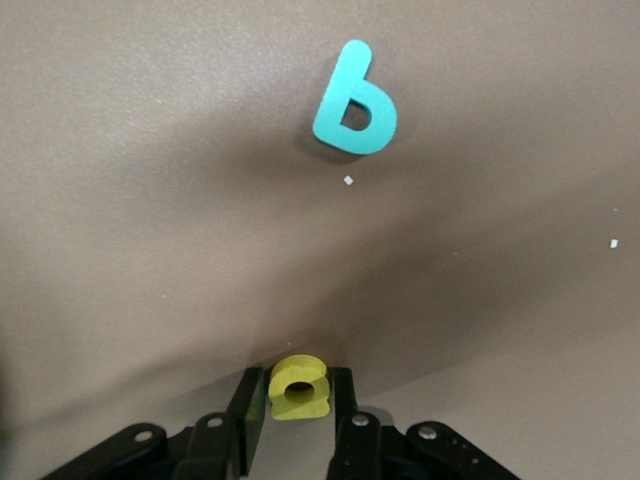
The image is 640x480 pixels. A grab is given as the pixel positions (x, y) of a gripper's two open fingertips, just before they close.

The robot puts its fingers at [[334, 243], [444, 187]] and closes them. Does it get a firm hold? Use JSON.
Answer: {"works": false, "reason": "misses"}

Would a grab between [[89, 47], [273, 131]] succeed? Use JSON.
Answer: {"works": false, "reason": "misses"}

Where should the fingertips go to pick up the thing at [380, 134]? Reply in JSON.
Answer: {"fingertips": [[332, 10], [384, 181]]}

